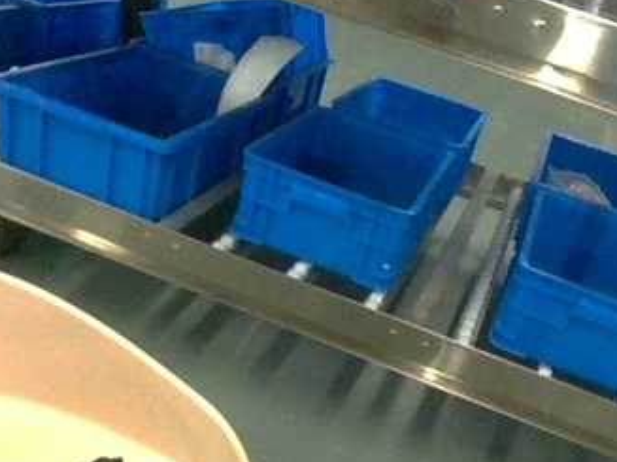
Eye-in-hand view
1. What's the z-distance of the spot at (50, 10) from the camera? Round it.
72 in
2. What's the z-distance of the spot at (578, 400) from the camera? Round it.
46 in
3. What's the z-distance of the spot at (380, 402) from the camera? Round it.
61 in
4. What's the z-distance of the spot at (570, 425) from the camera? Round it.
47 in
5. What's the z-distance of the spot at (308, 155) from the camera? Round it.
65 in
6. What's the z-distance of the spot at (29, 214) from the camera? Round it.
55 in
